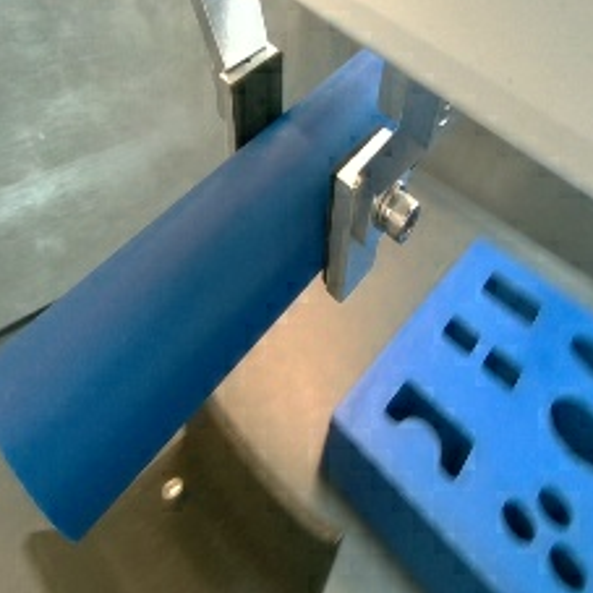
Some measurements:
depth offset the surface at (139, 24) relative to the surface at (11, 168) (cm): 8.2
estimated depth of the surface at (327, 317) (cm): 37.6
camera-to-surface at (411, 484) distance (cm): 23.4
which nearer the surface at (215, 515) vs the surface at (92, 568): surface at (92, 568)
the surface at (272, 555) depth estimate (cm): 23.6
